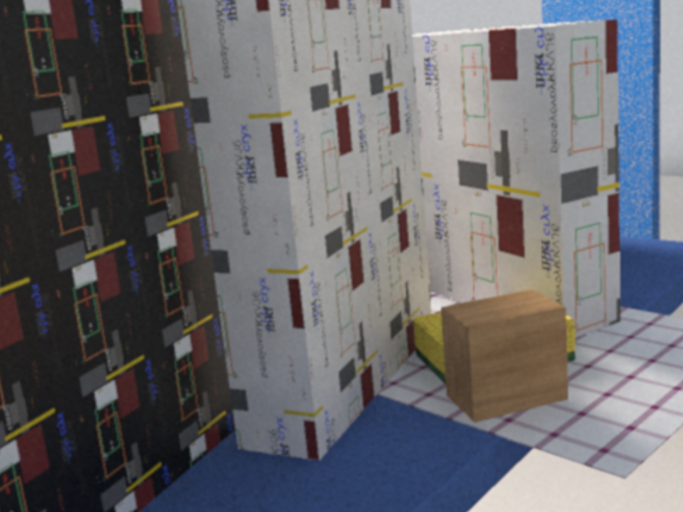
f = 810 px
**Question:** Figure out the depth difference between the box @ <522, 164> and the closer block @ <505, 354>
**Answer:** about 10.5 centimetres

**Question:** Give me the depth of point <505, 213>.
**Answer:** about 61.0 centimetres

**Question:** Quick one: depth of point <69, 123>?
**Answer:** about 37.3 centimetres

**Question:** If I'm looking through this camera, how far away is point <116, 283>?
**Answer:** about 40.6 centimetres

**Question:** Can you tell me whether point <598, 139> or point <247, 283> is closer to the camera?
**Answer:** point <247, 283>

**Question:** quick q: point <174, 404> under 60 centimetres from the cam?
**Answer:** yes

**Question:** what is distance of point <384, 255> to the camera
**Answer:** about 53.5 centimetres

